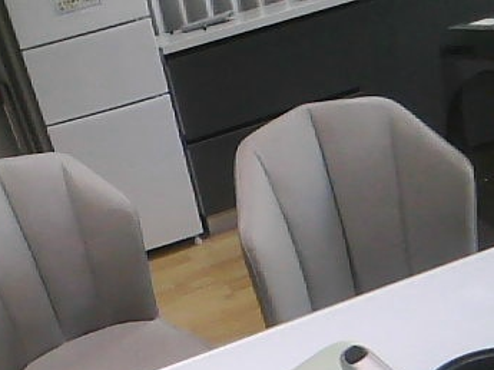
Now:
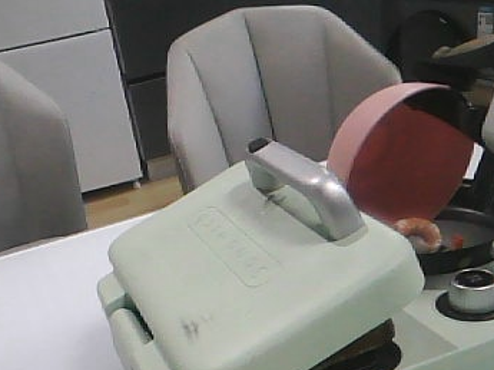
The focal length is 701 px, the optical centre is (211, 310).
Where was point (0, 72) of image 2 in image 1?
[74, 170]
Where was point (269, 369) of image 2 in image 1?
out of view
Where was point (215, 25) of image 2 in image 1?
[280, 123]
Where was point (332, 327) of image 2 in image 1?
out of view
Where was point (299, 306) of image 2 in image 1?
out of view
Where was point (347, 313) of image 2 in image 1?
out of view
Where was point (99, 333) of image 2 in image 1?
out of view
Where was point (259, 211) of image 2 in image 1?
out of view
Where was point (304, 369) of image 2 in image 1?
out of view
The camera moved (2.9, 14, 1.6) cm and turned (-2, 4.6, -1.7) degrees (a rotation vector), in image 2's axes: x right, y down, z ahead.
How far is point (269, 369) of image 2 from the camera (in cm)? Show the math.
Match in image 1: out of view, so can't triangulate
Depth by eye ≈ 41.1 cm
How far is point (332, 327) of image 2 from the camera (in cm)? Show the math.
Match in image 1: out of view, so can't triangulate
Depth by eye ≈ 41.3 cm
